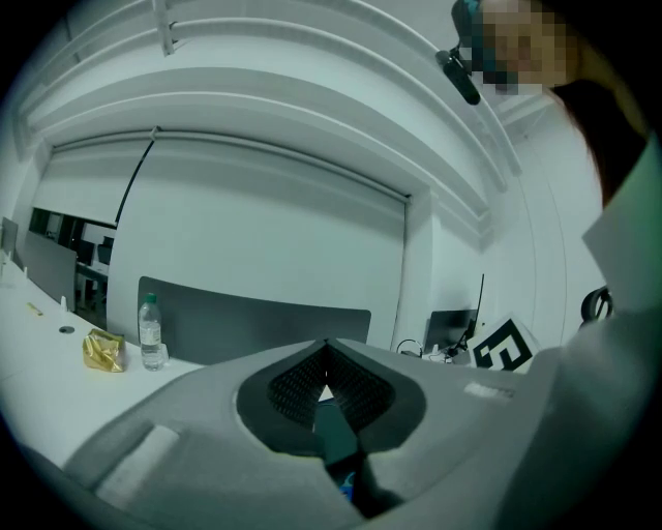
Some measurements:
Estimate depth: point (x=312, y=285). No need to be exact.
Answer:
About 0.80 m from the camera.
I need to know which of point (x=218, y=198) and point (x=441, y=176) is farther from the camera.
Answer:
Point (x=441, y=176), it's more distant.
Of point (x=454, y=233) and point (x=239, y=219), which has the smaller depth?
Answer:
Closer: point (x=239, y=219)
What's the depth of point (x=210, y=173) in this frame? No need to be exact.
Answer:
Its depth is about 0.63 m.
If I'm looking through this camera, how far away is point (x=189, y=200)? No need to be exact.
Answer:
0.59 m or so.
